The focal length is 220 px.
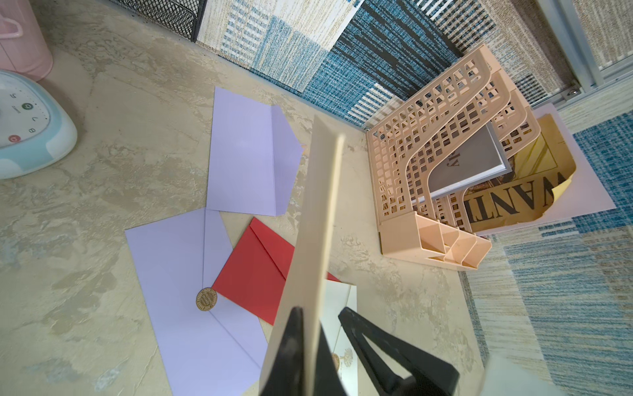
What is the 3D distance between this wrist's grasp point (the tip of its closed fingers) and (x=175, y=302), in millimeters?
234

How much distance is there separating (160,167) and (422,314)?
56.0cm

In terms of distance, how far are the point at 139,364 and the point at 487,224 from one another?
0.694 metres

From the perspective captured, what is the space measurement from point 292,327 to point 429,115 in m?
0.503

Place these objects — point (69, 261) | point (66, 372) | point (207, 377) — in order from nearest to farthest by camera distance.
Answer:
point (66, 372), point (69, 261), point (207, 377)

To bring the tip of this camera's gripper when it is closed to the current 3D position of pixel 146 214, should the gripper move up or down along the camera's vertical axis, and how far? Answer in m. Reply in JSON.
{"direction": "up", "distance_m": 0.025}

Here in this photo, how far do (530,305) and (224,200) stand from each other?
2.443 feet

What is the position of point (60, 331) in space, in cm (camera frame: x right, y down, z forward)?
(-22.9, 12.2, 20.6)

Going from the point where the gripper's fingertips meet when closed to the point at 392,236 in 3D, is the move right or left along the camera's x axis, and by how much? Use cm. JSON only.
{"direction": "right", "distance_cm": 18.2}

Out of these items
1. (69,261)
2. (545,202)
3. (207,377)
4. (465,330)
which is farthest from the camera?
(465,330)

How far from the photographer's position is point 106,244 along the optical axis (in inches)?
9.64

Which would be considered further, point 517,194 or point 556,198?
point 517,194

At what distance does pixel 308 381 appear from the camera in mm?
61

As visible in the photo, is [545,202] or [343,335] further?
[545,202]

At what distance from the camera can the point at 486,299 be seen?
2.007ft

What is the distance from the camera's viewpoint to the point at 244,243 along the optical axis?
0.324 meters

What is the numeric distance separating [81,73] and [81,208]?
176mm

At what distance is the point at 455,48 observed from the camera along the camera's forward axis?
0.453 metres

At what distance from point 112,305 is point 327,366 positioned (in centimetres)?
27.4

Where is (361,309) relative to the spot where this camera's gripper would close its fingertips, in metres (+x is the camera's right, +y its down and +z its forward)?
(0.098, 0.146, 0.300)

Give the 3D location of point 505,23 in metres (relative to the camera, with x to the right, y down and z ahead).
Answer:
(0.377, -0.297, 0.415)

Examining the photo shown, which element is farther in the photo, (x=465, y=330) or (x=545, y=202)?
(x=465, y=330)

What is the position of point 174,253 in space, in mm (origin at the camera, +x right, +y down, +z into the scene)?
(-163, 71, 275)

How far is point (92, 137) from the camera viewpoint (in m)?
0.272

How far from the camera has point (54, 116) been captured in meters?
0.233

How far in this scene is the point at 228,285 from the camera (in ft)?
0.966

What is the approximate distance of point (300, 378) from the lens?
0.213 ft
